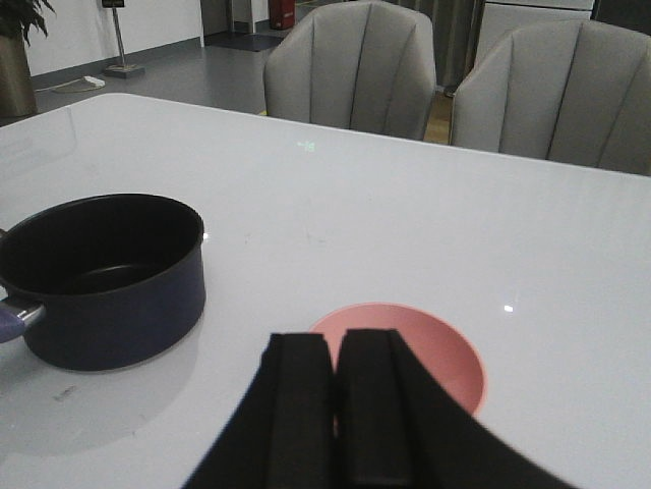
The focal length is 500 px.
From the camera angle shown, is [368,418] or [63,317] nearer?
[368,418]

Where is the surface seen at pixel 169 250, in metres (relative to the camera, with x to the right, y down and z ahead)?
(-0.170, 0.017, 0.529)

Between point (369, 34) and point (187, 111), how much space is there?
0.535m

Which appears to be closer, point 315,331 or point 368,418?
point 368,418

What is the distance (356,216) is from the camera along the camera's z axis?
0.649 m

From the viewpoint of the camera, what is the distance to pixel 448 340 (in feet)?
1.249

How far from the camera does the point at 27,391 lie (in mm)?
396

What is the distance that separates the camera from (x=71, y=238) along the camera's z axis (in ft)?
1.563

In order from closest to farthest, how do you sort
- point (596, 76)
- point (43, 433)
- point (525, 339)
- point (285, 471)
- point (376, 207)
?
point (285, 471) → point (43, 433) → point (525, 339) → point (376, 207) → point (596, 76)

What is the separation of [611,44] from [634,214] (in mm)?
568

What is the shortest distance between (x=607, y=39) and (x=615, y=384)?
90.3 centimetres

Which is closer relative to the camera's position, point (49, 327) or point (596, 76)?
point (49, 327)

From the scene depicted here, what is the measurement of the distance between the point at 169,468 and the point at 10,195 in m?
0.521

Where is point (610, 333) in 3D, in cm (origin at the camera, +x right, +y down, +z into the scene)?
(26.0, 9.2, 46.5)

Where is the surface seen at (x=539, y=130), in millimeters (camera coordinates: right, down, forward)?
(477, -234, 1141)

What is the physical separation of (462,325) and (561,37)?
0.892m

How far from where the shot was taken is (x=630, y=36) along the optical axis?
3.415ft

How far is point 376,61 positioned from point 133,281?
94.3 cm

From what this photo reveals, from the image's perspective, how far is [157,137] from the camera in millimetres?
878

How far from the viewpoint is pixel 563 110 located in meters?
1.118

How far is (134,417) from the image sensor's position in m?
0.377

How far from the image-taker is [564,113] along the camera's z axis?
1.117 m

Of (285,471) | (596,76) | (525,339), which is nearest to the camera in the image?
(285,471)
